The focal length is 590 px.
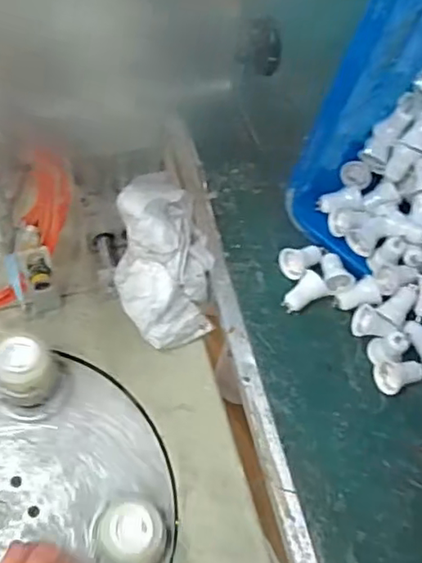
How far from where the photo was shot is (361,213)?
0.663m

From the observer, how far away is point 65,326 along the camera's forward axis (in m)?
0.666

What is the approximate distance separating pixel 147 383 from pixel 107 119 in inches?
12.38

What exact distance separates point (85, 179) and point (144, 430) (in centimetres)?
29.0

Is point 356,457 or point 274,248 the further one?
point 274,248

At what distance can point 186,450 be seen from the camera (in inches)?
24.08

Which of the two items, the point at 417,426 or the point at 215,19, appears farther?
the point at 215,19

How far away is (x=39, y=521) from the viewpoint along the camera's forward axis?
0.565 metres

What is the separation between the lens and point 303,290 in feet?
2.095

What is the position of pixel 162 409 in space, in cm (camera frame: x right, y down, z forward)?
(-5.3, 13.8, 63.0)

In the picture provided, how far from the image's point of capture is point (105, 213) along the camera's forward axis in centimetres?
66.8

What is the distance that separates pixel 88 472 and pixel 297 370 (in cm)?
23.7

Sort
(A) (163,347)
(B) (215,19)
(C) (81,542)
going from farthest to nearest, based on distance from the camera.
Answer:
1. (B) (215,19)
2. (A) (163,347)
3. (C) (81,542)

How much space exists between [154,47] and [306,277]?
34.9 cm

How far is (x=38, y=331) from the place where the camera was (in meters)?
0.658

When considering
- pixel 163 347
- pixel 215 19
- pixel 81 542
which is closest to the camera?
pixel 81 542

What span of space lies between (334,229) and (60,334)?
32.8cm

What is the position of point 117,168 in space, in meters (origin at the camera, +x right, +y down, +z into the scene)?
(-0.110, -0.133, 0.688)

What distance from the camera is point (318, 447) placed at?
1.903 feet

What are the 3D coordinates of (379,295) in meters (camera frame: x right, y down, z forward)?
(0.175, 0.015, 0.640)

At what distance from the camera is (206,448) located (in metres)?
0.615

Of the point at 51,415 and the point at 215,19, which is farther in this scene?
the point at 215,19

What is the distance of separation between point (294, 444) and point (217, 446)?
0.280 ft
